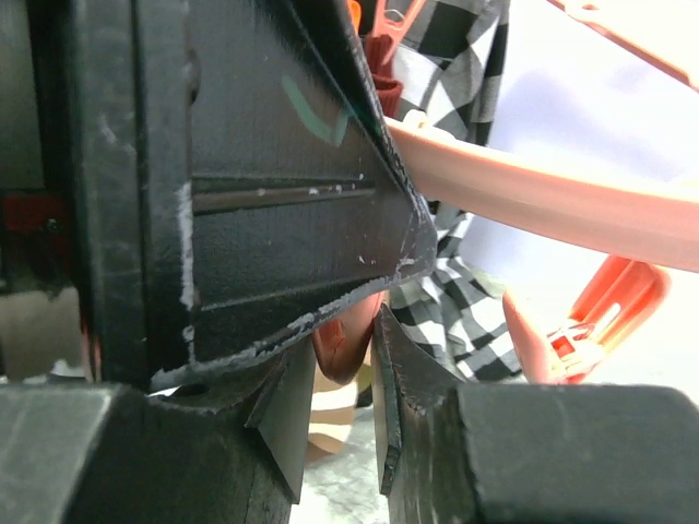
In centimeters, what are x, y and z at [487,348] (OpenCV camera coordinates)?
(14.8, 10.1, 48.8)

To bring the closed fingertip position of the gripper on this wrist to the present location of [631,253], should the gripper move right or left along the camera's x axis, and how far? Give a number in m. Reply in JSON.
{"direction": "right", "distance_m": 0.057}

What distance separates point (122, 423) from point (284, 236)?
0.036 m

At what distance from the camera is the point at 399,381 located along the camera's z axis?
0.080 meters

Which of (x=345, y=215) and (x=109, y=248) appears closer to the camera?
(x=109, y=248)

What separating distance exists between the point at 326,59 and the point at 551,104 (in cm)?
42.4

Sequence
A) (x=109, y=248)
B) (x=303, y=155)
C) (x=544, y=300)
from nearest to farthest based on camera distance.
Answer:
(x=109, y=248) → (x=303, y=155) → (x=544, y=300)

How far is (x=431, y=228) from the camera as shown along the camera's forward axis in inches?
4.48

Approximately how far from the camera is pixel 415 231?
0.107 m

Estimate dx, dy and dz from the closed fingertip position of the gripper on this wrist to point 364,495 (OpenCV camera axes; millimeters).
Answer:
(11, 192, 233)

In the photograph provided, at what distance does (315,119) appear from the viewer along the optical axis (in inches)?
2.67

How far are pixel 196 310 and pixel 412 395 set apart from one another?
0.120ft

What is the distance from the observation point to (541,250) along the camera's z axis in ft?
1.698

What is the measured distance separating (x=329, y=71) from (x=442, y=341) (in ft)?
1.397

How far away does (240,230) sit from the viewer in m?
0.060

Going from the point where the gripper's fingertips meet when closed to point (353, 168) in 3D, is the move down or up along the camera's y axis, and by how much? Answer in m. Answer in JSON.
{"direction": "up", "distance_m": 0.035}

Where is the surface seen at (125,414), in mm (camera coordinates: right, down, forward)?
(-20, 14, 37)

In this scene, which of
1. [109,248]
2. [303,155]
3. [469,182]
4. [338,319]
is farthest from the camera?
[338,319]

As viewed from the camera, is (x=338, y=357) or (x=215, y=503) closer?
(x=215, y=503)

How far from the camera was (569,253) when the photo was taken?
50.0 centimetres

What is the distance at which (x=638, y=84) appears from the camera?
373 millimetres

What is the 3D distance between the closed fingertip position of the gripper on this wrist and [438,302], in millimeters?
374

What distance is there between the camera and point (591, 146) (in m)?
0.422

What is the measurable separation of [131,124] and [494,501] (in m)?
0.046

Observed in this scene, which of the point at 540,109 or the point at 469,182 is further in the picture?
the point at 540,109

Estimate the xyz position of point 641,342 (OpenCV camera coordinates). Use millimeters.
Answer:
(341, 99, 510)

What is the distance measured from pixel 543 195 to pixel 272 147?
5.4 cm
